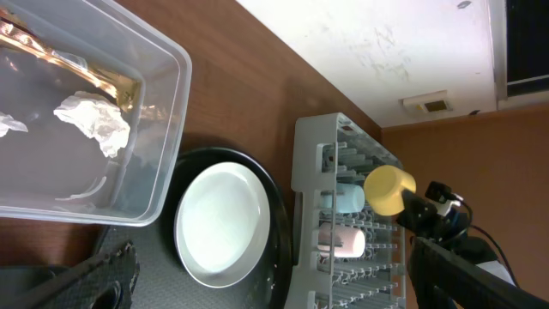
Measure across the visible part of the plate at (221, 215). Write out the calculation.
Physical size ≈ 18.6 cm
Edges: (222, 163), (222, 287)
Size in the image = 287 - 163 = 124 px
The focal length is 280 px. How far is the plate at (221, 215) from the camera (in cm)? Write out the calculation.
Depth = focal length * physical size / size in the image = 280 * 18.6 / 124 = 42.0 cm
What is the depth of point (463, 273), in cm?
6.9
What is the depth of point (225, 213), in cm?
44.9
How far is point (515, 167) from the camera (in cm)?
83.3
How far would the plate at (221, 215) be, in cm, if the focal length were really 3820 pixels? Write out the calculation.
Depth = focal length * physical size / size in the image = 3820 * 18.6 / 124 = 573.0 cm
